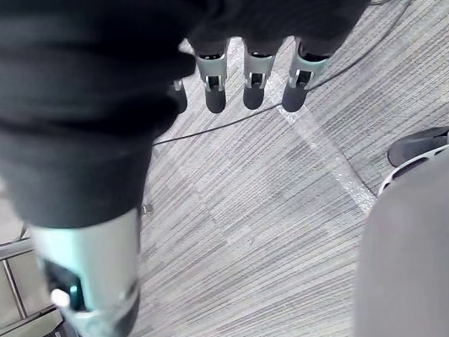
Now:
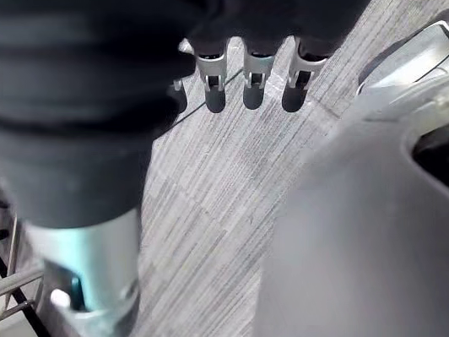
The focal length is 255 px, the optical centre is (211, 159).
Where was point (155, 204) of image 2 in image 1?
[169, 195]
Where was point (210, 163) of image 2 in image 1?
[229, 178]
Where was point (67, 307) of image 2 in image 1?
on the gripper
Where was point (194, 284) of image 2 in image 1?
[187, 273]
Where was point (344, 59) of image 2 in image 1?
[386, 128]
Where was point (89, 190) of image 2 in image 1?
on the gripper
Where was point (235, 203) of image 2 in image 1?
[242, 221]
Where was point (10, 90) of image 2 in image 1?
on the gripper
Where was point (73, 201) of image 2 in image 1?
on the gripper
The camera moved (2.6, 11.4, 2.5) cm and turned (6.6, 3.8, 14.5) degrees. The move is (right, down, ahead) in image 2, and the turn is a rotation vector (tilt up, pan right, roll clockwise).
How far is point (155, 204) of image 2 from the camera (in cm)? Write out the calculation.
In image 1: (169, 195)
Lens distortion: small
Corrected for the turn = (169, 195) rotated by (-6.6, -3.8, -14.5) degrees = (165, 238)
Parallax in y = 238 - 204 = 34 px
Pixels from centre = 238 - 159 = 79 px
Depth = (focal length * move down - pixels from centre * move ahead) / parallax = (255 * 11.4 - 79 * 2.5) / 34 = (2907 - 197.5) / 34 = 2709.5 / 34 = 79.7 cm
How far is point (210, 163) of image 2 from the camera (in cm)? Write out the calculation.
In image 1: (229, 178)
Lens distortion: small
Corrected for the turn = (229, 178) rotated by (-6.6, -3.8, -14.5) degrees = (220, 204)
Parallax in y = 204 - 163 = 41 px
Pixels from centre = 204 - 159 = 45 px
Depth = (focal length * move down - pixels from centre * move ahead) / parallax = (255 * 11.4 - 45 * 2.5) / 41 = (2907 - 112.5) / 41 = 2794.5 / 41 = 68.2 cm
